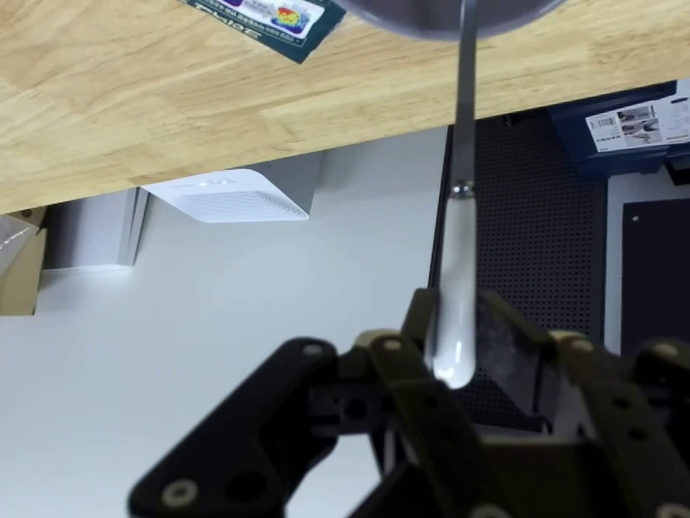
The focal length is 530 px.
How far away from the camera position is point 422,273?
109.4 cm

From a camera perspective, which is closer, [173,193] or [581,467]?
[581,467]

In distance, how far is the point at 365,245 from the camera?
3.896 ft

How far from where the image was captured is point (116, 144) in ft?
1.862

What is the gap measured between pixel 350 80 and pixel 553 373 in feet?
1.066

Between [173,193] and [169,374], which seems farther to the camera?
[169,374]

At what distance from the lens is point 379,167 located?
3.996ft

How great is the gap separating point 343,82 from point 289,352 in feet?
1.045

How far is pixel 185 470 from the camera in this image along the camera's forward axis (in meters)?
0.088

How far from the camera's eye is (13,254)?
1883 mm

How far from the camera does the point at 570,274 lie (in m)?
0.844

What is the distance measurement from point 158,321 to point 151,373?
148 millimetres

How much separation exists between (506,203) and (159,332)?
3.442 feet

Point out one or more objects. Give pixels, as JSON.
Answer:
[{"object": "spoon", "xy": [463, 148]}]

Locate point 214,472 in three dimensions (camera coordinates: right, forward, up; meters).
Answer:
(-0.021, 0.088, -0.035)

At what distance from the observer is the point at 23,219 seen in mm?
1655

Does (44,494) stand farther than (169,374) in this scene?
Yes

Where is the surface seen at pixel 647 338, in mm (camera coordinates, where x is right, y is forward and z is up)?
(426, 728, -112)
